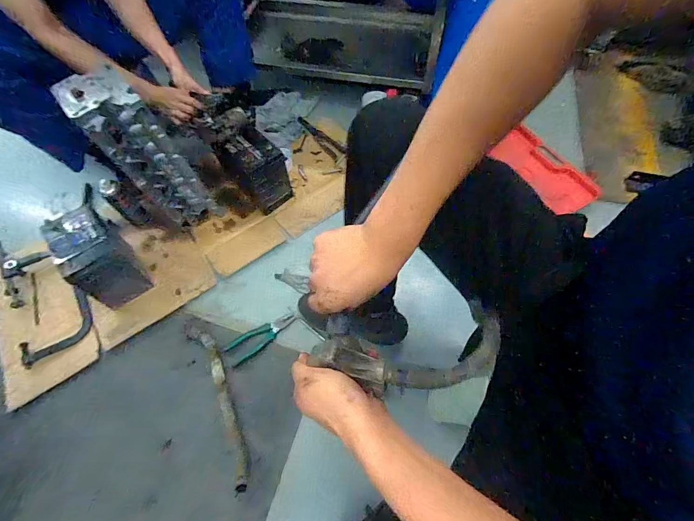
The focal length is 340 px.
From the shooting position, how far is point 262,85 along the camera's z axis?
1.245 m

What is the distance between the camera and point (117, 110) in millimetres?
718

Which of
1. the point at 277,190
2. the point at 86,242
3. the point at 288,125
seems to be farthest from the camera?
the point at 288,125

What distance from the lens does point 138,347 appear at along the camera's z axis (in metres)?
0.921

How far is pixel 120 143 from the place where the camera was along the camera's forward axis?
0.792 meters

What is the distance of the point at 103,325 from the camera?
3.067 ft

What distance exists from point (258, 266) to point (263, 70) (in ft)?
2.337

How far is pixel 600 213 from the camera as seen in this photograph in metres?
1.101

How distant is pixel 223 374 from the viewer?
0.848 meters

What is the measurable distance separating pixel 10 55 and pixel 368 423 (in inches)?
41.90

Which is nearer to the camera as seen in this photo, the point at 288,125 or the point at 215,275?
the point at 215,275

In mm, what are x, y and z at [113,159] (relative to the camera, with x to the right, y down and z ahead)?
(-551, -239, 808)

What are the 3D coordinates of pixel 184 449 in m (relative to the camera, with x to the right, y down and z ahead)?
(-0.379, 0.440, 0.799)

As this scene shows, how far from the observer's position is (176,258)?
3.466ft

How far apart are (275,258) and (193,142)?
37.8 centimetres

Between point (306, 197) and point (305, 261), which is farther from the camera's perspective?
point (306, 197)

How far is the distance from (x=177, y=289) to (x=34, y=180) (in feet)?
2.449

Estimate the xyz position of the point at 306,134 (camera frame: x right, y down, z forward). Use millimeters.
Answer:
(-147, -451, 1227)

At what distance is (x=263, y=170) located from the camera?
1028 mm

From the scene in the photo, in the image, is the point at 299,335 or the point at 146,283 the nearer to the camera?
the point at 299,335

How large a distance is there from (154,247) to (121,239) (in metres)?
0.094

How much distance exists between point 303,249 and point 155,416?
56.5 cm

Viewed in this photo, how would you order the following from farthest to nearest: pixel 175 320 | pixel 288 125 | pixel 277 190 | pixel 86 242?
pixel 288 125 → pixel 277 190 → pixel 175 320 → pixel 86 242
